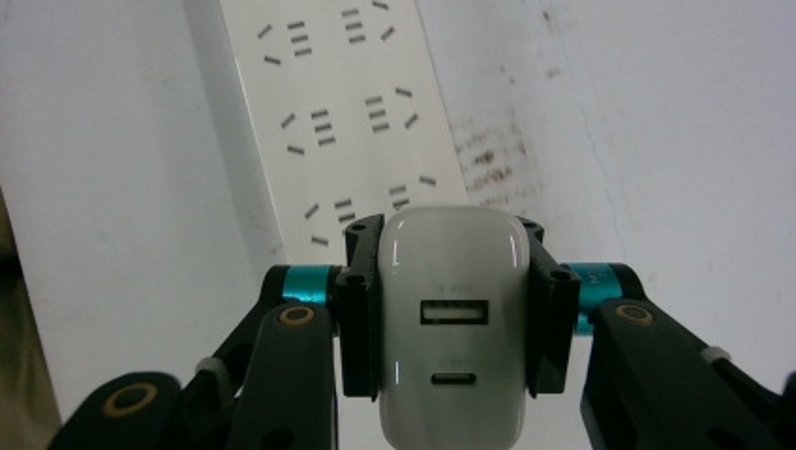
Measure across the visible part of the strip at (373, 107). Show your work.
Actual size ≈ 8.5 cm
Endpoints: (256, 139), (438, 90)
Apparent size = √((438 − 256)² + (139 − 90)²) = 188 px
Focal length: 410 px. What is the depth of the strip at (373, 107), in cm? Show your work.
Distance from the camera = focal length × actual size ÷ apparent size = 410 × 8.5 ÷ 188 = 18.5 cm
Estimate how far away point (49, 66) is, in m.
0.20
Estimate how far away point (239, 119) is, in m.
0.21
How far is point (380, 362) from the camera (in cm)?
8.4
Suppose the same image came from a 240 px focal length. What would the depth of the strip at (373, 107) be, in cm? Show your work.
Distance from the camera = focal length × actual size ÷ apparent size = 240 × 8.5 ÷ 188 = 10.9 cm
